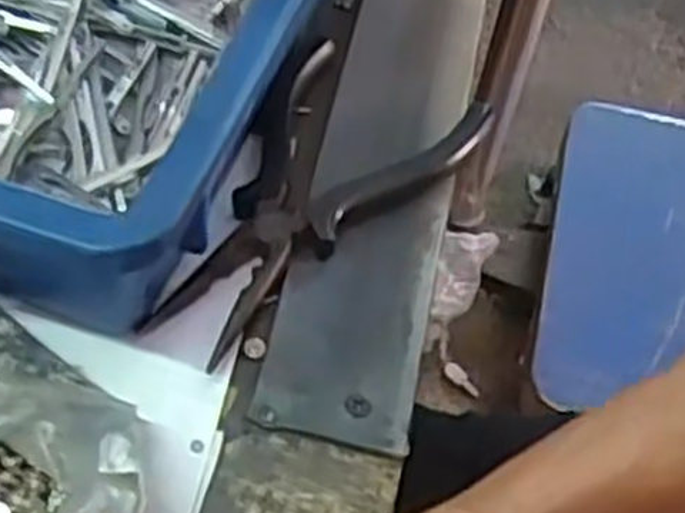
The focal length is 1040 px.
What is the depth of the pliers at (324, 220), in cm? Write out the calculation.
Edges: (329, 39), (148, 334)
Real span across the view ≈ 12.8 cm
Span in pixels = √((329 - 148)² + (334 - 39)²) = 346 px
Distance = focal length × real span / span in pixels = 1040 × 12.8 / 346 = 38.5 cm
